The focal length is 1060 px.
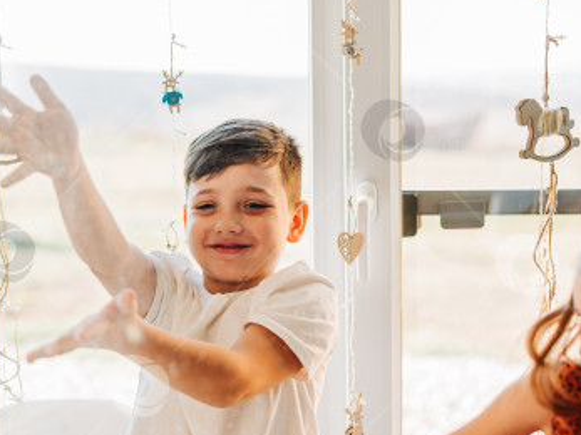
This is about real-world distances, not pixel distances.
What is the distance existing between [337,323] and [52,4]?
56 centimetres

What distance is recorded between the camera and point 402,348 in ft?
4.82

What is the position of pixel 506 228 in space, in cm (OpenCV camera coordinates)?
(28, 2, 142)

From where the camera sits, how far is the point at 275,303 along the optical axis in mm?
1248

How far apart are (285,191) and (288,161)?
4 cm

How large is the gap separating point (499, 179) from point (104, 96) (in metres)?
0.54

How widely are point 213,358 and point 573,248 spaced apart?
20.8 inches

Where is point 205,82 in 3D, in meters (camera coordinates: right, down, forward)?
(-0.11, -0.18, 1.42)

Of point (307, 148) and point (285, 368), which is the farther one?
point (307, 148)

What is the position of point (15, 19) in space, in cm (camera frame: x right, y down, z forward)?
(-36, -26, 138)

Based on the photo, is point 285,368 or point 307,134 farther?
point 307,134

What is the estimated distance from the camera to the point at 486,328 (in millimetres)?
1427

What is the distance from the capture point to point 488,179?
1.45 metres

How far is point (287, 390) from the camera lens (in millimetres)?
1285

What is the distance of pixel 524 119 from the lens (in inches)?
51.6

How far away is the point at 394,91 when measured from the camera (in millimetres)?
1463

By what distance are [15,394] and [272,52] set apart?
0.59m

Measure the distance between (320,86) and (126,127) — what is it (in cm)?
27

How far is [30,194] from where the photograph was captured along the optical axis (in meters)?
1.35

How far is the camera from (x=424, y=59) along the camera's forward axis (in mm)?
1463
